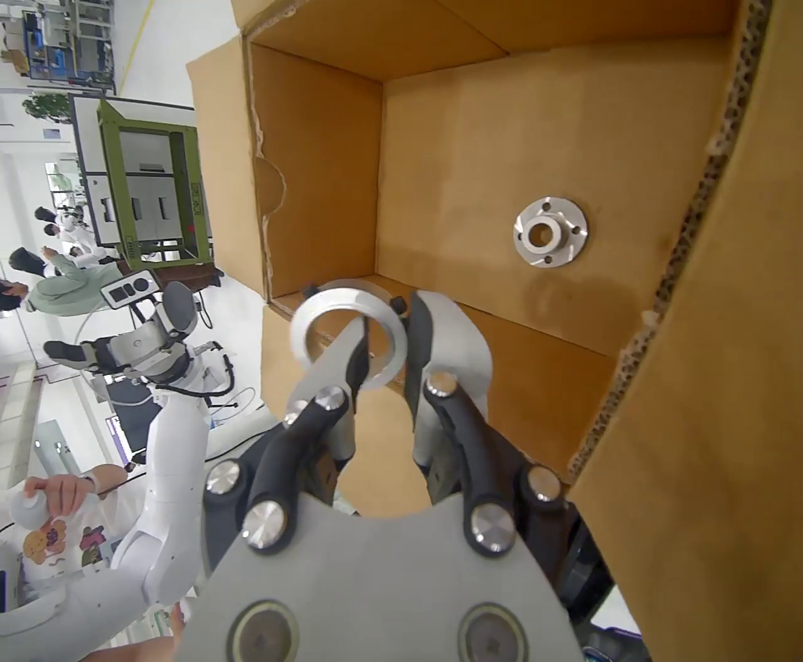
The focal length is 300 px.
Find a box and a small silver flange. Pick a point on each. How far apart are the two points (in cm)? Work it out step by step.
Box: pixel (383, 143), depth ≈ 34.3 cm
Small silver flange: pixel (550, 231), depth ≈ 24.6 cm
Difference across the image ≈ 19.3 cm
Depth difference = 34.3 - 24.6 = 9.7 cm
Total distance = √(difference across the image² + depth difference²) = √(19.3² + 9.7²) = 21.6 cm
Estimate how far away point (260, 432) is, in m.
0.792
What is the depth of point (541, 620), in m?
0.044
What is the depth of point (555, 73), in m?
0.209
